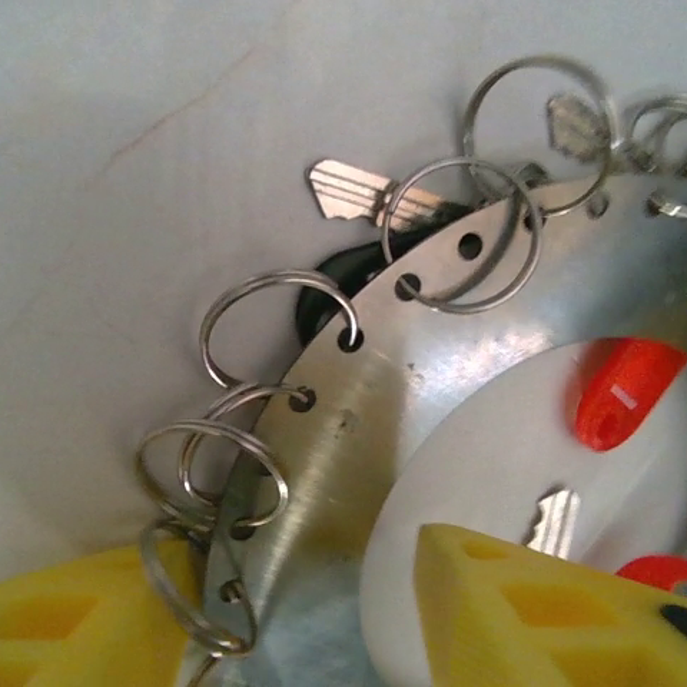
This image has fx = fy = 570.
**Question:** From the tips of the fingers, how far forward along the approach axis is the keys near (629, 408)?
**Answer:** Around 23 mm.

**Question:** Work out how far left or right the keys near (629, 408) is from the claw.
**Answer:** Right 63 mm.

